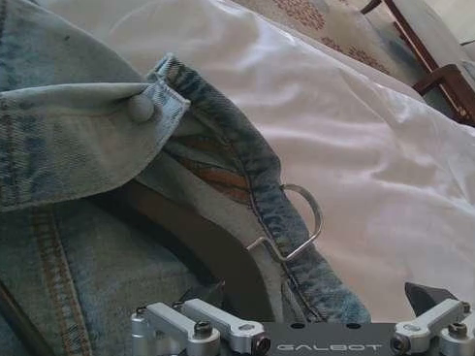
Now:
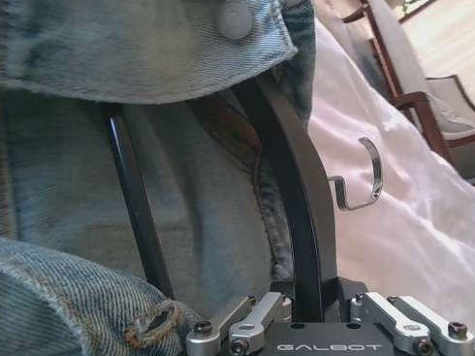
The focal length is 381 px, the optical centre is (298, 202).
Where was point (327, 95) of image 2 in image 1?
[326, 110]
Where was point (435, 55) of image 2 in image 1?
[465, 18]
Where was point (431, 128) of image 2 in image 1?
[468, 98]
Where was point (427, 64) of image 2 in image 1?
[459, 29]
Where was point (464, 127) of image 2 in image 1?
out of view
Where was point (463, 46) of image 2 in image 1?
out of view
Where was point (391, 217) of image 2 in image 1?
[411, 207]
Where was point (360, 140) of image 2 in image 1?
[366, 142]
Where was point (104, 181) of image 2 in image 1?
[133, 242]
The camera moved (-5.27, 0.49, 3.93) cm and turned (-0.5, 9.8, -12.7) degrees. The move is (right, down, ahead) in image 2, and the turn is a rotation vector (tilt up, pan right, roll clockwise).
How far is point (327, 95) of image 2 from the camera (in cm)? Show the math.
Same point in image 1: (326, 110)
Lens distortion: small
Without the rotation = (326, 110) rotated by (0.5, -9.8, 12.7) degrees = (281, 108)
Shift in x = 281 - 327 = -46 px
Pixels from centre = 281 - 298 = -17 px
Depth = (focal length * move right - pixels from centre * move ahead) / shift = (381 * (-5.27) - (-17) * 3.93) / (-46) = (-2007.87 - (-66.81)) / (-46) = -1941.06 / (-46) = 42.2 cm
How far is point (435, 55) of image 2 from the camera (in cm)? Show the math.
Same point in image 1: (465, 18)
Lens distortion: small
Without the rotation = (465, 18) rotated by (0.5, -9.8, 12.7) degrees = (427, 58)
Shift in x = 427 - 435 = -8 px, too small to triangulate
Depth ≈ 353.1 cm
